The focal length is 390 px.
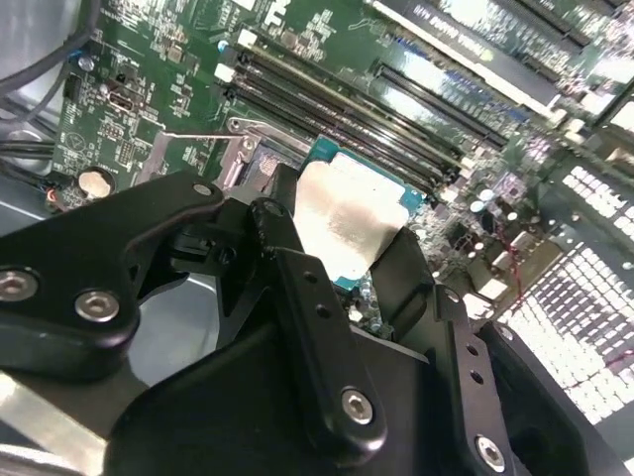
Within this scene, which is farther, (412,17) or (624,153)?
(624,153)

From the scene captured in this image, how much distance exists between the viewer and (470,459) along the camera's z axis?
0.211 ft

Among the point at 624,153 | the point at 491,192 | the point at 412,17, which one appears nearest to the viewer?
the point at 412,17

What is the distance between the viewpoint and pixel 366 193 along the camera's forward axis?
5.42 inches

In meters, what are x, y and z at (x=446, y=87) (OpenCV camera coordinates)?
(0.075, -0.085, 0.224)

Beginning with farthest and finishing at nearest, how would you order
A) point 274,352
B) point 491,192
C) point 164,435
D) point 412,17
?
point 491,192 > point 412,17 > point 274,352 > point 164,435

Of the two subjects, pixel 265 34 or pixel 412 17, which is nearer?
pixel 412 17

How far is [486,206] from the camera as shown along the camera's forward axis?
0.863 feet

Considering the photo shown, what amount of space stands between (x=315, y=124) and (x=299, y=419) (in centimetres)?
19.7

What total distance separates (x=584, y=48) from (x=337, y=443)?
0.813ft

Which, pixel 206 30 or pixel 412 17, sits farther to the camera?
pixel 206 30

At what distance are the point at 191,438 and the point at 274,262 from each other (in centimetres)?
4.1

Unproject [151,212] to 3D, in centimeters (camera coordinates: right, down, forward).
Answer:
(-3.6, -0.5, 8.6)

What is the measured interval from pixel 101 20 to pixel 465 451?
253 millimetres

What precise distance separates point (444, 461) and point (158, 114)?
23.4cm

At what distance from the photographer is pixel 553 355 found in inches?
8.53

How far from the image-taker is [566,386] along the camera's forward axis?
0.203 m

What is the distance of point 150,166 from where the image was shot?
19.1cm

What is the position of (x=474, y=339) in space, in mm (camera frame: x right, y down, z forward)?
(40, 26, 99)

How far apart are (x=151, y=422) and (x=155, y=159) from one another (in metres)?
0.161

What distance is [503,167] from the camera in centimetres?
24.9

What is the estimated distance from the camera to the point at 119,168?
10.01 inches

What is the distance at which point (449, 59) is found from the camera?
0.152 m
